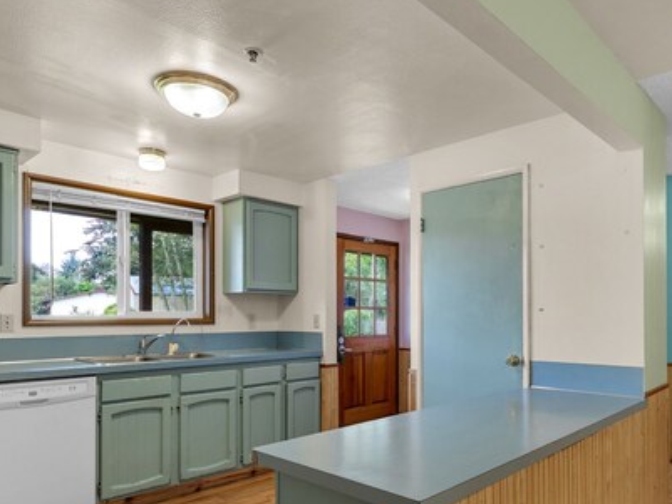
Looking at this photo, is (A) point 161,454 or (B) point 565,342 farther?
(A) point 161,454

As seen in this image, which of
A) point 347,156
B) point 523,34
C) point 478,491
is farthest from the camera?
point 347,156

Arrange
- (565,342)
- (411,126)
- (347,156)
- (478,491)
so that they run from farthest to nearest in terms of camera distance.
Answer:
(347,156), (411,126), (565,342), (478,491)

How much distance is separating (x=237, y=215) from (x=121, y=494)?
2153 millimetres

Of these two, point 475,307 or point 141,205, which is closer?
point 475,307

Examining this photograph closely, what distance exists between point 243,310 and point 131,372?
1355 mm

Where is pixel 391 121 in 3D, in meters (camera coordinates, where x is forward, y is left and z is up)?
(3.03, -0.33, 0.73)

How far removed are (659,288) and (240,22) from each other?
2.39 metres

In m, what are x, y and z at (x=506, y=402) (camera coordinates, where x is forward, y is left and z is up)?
(2.22, -0.77, -0.68)

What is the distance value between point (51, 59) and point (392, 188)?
2.98m

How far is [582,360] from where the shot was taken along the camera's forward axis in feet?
8.26

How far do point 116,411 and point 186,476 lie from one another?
65 cm

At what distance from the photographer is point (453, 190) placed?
10.6ft

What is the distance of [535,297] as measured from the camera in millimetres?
2742

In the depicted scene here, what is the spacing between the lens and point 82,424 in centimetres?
308

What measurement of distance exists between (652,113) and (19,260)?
371 centimetres

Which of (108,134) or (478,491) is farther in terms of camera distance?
(108,134)

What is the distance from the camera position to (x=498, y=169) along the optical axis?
9.85 ft

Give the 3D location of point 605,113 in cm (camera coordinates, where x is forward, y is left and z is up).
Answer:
(210, -112, 57)

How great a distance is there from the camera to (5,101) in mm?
3019

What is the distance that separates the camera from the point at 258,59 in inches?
94.4

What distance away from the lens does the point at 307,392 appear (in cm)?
418

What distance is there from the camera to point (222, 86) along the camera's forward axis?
2.62m
